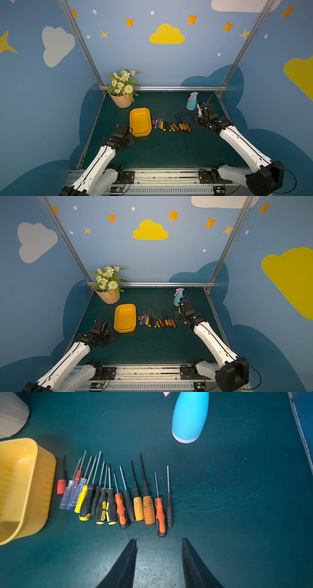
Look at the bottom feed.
By how much, and which way, is the orange screwdriver at (159, 517) off to the side of the gripper (centimetres)? right: 0.8 centimeters
Does the TCP fall short of the orange screwdriver at (159, 517) after 5.7 centimeters along its heading? (Y/N) Y
